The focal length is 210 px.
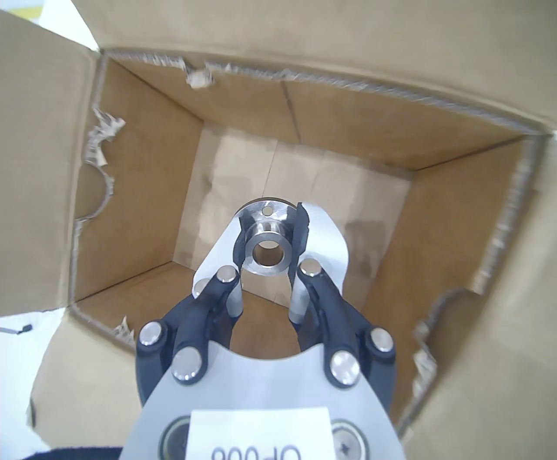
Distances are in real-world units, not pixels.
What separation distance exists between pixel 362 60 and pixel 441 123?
0.063 metres

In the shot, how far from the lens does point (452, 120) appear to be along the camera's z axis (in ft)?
0.360

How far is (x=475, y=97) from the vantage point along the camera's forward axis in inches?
3.64

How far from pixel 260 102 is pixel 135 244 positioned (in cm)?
20.9

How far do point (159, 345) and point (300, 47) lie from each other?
14.7 centimetres

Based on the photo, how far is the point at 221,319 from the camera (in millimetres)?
78

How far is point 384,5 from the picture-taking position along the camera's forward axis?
78 millimetres

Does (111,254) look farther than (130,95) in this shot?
Yes

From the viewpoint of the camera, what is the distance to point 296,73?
119mm

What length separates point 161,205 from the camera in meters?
0.267

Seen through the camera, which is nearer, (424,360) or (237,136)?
(424,360)

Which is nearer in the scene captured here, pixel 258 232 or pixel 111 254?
pixel 258 232

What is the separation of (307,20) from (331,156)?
17.6cm

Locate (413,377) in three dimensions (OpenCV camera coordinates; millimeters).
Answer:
(96, 103, 133)

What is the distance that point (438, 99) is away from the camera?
0.101 metres

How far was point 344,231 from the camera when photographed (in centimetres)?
26.7

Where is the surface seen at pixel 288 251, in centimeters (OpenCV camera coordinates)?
(1.0, 1.6, 12.3)

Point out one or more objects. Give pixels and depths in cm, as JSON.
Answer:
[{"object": "shiny metal flanged bushing", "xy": [266, 254], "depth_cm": 13.0}, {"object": "box", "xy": [143, 143], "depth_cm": 21.2}]
